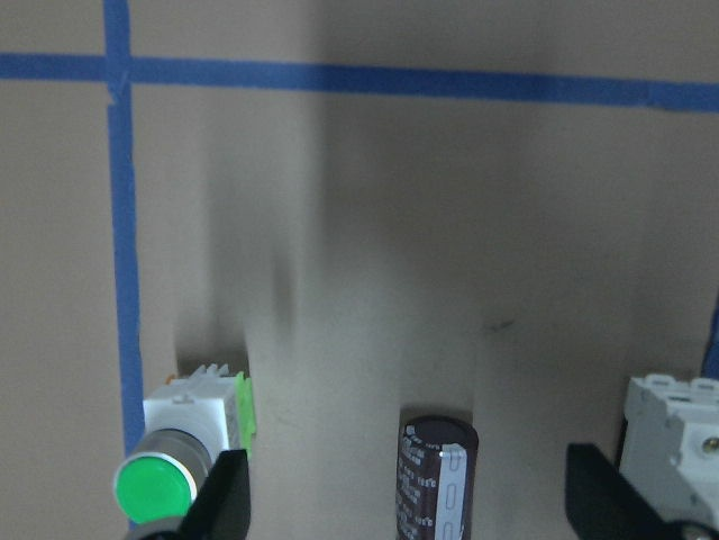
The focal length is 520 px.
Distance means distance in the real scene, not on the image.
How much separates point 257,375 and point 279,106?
0.108m

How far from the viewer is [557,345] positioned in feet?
0.676

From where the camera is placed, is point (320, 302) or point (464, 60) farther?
point (320, 302)

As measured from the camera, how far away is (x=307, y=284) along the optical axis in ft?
0.680

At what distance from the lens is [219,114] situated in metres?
0.196

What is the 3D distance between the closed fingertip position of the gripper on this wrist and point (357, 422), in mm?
60

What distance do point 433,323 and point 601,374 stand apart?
2.76 inches

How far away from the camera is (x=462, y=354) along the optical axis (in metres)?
0.209

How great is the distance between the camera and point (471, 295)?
0.204 metres

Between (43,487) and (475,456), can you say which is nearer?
(475,456)

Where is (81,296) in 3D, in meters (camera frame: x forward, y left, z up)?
(0.214, 0.117, -0.011)

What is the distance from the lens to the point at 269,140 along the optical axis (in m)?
0.197

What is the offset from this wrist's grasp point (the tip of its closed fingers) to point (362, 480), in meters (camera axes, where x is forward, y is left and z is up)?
(0.063, 0.013, -0.033)

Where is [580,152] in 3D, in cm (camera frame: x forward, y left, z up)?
(19.1, -7.9, 4.3)

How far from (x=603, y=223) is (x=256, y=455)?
0.170 meters

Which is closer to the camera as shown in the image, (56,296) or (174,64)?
(174,64)

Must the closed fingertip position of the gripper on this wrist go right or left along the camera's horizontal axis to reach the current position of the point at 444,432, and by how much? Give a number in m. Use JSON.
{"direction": "right", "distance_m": 0.019}

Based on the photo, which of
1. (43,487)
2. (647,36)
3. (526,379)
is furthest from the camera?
(43,487)

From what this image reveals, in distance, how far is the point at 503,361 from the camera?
0.684 ft

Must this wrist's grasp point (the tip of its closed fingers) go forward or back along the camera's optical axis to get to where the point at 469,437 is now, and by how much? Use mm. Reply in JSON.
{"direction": "forward", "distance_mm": 40}

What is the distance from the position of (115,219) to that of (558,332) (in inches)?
7.14

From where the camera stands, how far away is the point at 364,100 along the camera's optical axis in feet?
0.629

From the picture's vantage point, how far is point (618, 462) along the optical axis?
0.703ft

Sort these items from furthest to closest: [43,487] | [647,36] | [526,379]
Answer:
[43,487] → [526,379] → [647,36]

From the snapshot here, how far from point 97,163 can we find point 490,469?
202mm

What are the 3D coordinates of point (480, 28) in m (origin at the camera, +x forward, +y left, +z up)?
(0.184, -0.041, 0.085)

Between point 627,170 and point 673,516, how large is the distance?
12.0cm
